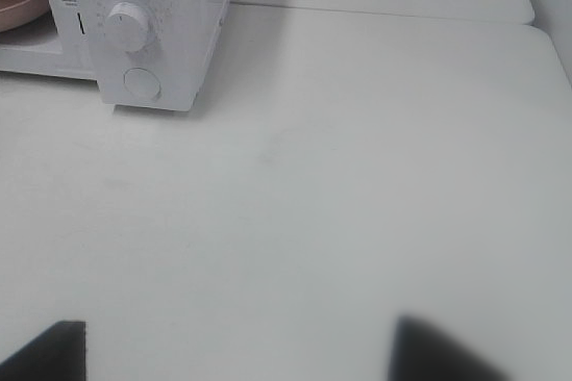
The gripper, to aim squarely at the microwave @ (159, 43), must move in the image up.
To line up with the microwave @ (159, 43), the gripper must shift left.
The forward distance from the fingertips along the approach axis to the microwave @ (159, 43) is 0.390 metres.
